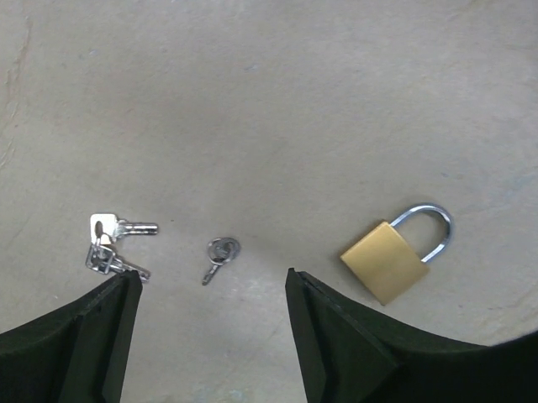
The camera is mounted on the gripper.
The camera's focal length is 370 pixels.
Query: Looking from the camera, where would a wedge on the brass padlock stop it from drifting sideways into the key at x=224, y=247, right or left?
Result: left
Query: If the arm slides the key at x=224, y=247 to the left in the image, does that move it away from or toward the brass padlock?
Result: away from
